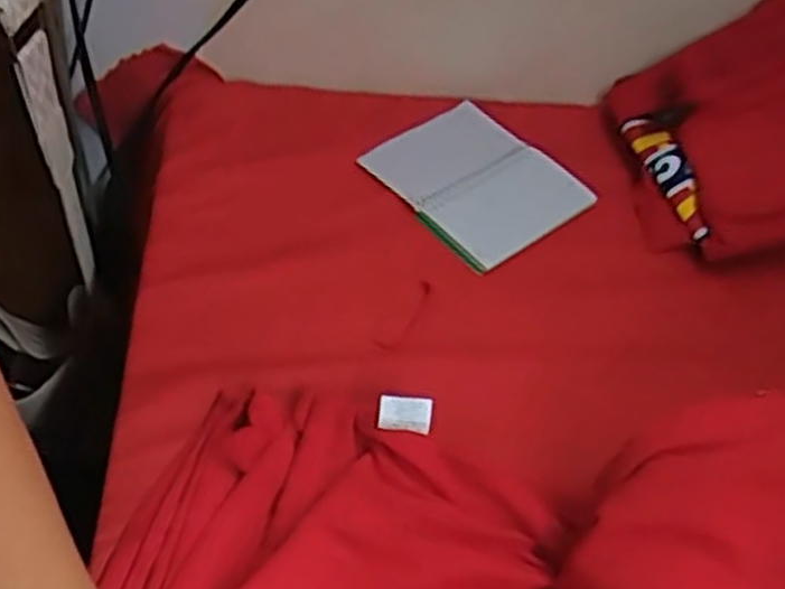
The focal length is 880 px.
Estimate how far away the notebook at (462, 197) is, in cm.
76.9
